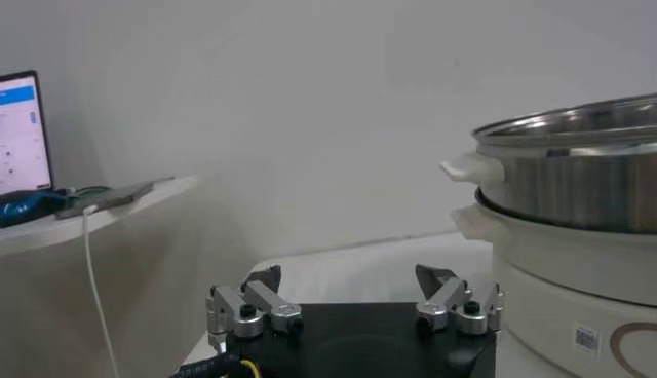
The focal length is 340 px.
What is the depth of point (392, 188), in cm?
68.1
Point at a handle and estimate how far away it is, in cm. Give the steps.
Position in the image: (475, 168)
Edge pixels: (443, 162), (505, 173)
Size in the image = sqrt((505 - 443)**2 + (173 - 162)**2) = 63 px
True size ~ 6.5 cm
Depth = focal length * true size / size in the image = 340 * 6.5 / 63 = 35.1 cm
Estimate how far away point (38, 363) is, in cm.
86.0
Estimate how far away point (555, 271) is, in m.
0.278
